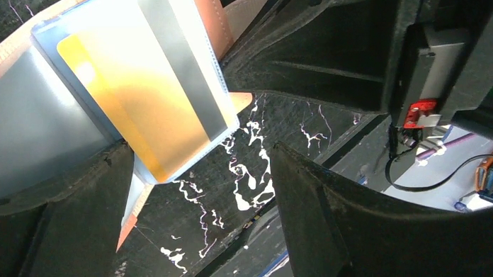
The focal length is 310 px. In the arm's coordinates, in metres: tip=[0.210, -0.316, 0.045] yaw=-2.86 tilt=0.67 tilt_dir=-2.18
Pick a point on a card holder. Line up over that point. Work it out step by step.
Card holder: pixel (3, 135)
Spot straight below the gripper: (190, 137)
Error right in the image ≈ -0.077 m
Error up in the image ≈ 0.026 m
Image right, in the arm's axes = (cos(yaw), sin(yaw)) = (cos(-2.86), sin(-2.86)) = (-0.961, -0.278)
Image up, in the arm's axes = (-sin(yaw), cos(yaw)) = (0.278, -0.961)
Move = error right * image right + error up * image up = -0.077 * (-0.961, -0.278) + 0.026 * (0.278, -0.961) = (0.081, -0.004) m
New position = tip + move = (0.210, -0.316) + (0.081, -0.004) = (0.291, -0.320) m
Length of the move = sqrt(0.081^2 + (-0.004)^2) = 0.081 m
Lined up before the move (within 0.02 m)? 0.081 >= 0.02, so no
